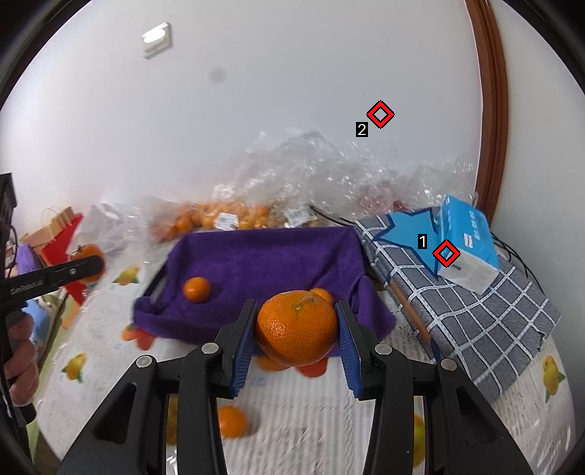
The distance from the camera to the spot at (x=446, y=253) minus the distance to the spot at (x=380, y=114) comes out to -0.151 meters.
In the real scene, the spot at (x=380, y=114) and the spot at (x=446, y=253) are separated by 0.334 meters, point to point.
